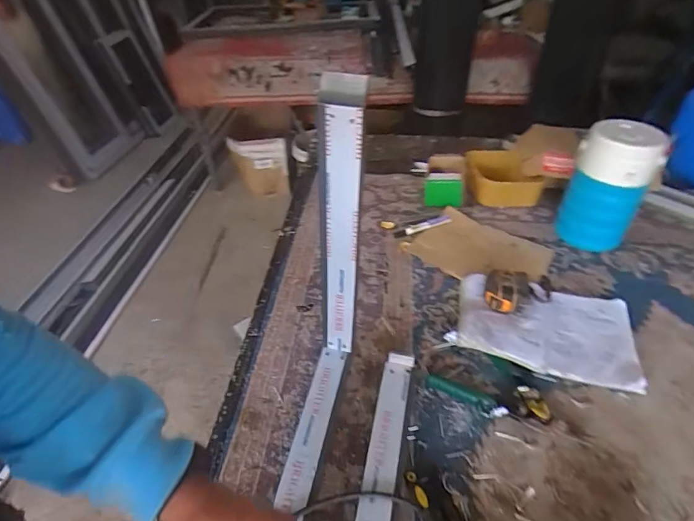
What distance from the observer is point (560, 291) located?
33.01 inches

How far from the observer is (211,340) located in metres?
1.699

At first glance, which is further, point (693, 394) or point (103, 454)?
point (693, 394)

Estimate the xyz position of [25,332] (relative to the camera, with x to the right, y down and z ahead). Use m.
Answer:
(-0.271, 0.060, 0.359)

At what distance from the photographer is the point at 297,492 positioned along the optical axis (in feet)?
1.743

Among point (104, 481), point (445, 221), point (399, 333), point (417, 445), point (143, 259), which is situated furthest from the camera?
point (143, 259)

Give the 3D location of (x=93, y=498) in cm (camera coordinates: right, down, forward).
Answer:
(-20.5, 19.3, 34.5)

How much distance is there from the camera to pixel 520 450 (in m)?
0.596

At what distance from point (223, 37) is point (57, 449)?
7.046 feet

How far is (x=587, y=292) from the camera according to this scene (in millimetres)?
830

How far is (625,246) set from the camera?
93.6 cm

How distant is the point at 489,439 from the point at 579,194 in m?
0.559

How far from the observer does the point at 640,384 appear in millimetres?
653

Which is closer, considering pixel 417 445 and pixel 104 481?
pixel 104 481

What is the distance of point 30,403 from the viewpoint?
34.2 cm

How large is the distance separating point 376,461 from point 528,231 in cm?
64.8

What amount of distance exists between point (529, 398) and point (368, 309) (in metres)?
0.307

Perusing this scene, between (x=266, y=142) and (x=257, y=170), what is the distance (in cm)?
18.1

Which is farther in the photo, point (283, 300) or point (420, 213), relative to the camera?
point (420, 213)

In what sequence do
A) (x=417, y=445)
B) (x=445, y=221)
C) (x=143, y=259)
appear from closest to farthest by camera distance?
(x=417, y=445)
(x=445, y=221)
(x=143, y=259)

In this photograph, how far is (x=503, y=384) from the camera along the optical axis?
673 mm

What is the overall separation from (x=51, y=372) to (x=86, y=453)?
0.073 meters

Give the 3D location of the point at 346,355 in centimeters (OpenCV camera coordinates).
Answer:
(-0.1, 15.3, 68.9)
